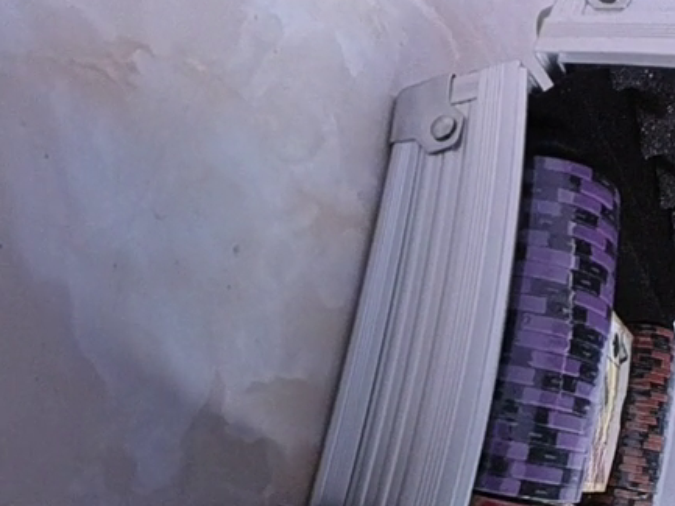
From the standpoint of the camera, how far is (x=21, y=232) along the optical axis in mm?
65

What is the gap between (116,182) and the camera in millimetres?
76

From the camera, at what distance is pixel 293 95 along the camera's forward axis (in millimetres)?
103

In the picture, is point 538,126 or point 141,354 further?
point 538,126

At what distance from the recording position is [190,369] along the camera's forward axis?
85 millimetres

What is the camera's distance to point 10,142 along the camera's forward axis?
6.4 cm

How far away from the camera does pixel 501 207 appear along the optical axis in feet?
0.317

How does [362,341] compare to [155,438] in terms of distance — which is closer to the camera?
[155,438]

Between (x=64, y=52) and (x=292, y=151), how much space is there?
46mm

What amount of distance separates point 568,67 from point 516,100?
1.3 centimetres

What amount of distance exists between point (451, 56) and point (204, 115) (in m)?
0.090

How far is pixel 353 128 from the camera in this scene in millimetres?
116

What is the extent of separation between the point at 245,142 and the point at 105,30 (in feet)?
0.103

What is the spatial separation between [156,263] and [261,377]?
1.14 inches

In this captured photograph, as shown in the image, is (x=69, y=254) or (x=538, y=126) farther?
(x=538, y=126)

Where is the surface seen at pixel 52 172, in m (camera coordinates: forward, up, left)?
(0.068, 0.011, 0.039)

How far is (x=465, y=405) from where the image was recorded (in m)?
0.087

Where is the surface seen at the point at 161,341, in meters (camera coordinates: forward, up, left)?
(0.081, -0.014, 0.027)

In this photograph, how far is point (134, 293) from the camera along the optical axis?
0.078 meters

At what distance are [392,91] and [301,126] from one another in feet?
0.110

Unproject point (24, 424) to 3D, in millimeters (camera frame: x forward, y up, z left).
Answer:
(64, -23, 42)
